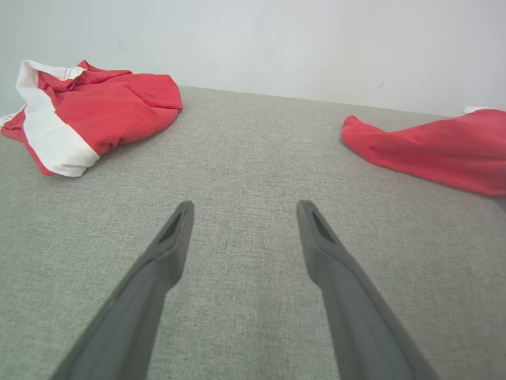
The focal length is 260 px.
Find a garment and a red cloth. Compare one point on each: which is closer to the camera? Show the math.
Garment: pixel (96, 108), depth ≈ 25.5 cm
Red cloth: pixel (454, 152), depth ≈ 23.1 cm
Depths: 23.1 < 25.5
Answer: red cloth
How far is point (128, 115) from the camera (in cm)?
25.6
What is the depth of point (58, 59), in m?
0.605
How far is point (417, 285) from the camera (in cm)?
17.5
